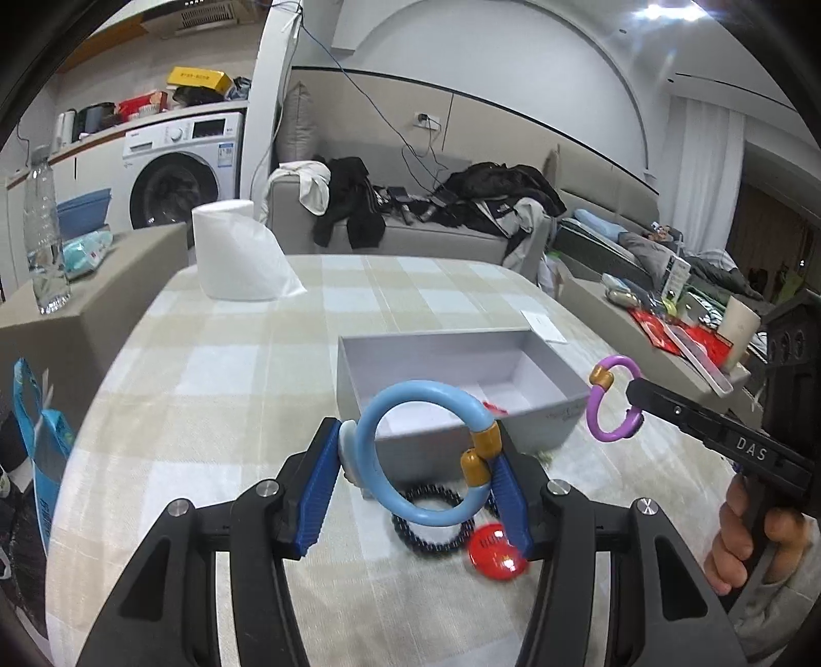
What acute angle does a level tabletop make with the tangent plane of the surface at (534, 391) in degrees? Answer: Roughly 86°.
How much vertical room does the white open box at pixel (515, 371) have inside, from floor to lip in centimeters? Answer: Roughly 6.2cm.
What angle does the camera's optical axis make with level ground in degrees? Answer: Roughly 31°.
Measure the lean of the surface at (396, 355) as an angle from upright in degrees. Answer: Roughly 2°.
